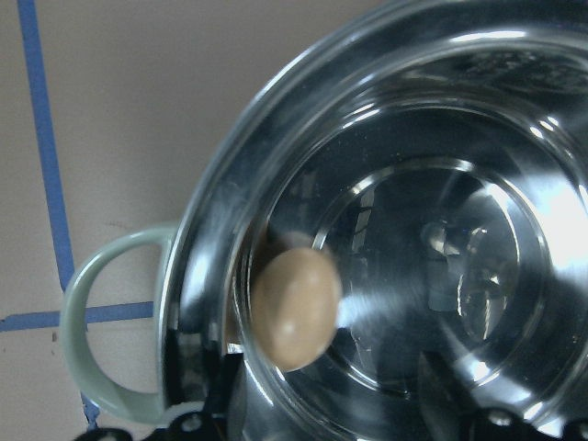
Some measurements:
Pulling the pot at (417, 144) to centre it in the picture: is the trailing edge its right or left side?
Right

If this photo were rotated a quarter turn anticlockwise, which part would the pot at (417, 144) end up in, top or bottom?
Top

